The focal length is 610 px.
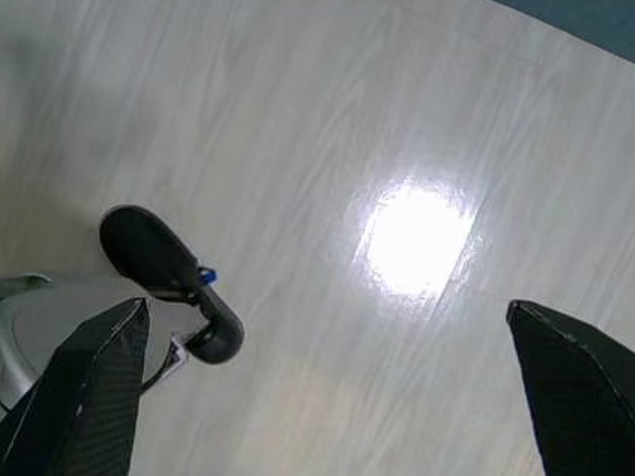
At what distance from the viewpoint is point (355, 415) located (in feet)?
2.08

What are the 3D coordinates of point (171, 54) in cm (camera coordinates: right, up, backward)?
(-13.8, 17.3, -56.8)

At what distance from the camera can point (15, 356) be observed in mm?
231

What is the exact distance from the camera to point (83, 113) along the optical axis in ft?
1.85

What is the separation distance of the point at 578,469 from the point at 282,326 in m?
0.53

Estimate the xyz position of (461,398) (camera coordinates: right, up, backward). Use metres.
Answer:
(0.150, -0.168, -0.645)

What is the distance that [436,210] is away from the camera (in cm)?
61.4

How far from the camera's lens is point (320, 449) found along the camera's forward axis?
63.4 centimetres

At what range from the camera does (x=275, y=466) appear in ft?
2.06

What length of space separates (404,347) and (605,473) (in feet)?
1.83

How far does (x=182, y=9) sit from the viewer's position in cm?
56.6

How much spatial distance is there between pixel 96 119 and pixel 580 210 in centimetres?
48.6

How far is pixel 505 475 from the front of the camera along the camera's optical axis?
0.66m

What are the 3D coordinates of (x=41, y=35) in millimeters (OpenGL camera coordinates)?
(-259, 190, -554)

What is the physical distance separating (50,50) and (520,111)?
0.46 m

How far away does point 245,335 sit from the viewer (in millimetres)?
606

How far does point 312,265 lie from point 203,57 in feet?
0.74

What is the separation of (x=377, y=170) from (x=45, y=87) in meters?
0.33
